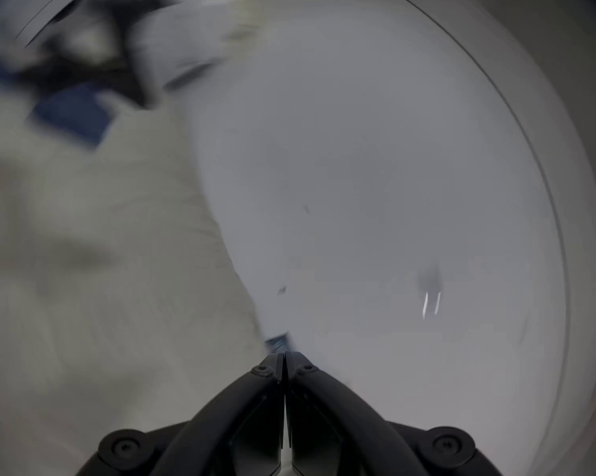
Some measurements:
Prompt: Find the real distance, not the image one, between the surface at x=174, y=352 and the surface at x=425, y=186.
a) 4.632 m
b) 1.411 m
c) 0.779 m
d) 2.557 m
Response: b) 1.411 m

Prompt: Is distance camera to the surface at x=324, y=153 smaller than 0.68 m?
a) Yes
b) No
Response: b) No

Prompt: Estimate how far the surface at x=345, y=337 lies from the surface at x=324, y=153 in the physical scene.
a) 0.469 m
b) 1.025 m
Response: b) 1.025 m

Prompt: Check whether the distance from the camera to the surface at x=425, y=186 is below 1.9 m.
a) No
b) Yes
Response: b) Yes

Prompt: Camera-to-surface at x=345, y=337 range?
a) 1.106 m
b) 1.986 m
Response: a) 1.106 m

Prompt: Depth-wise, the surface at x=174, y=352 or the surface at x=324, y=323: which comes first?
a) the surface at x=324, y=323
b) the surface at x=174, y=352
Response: b) the surface at x=174, y=352

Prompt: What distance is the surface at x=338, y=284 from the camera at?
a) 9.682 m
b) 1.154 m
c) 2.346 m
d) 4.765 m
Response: b) 1.154 m

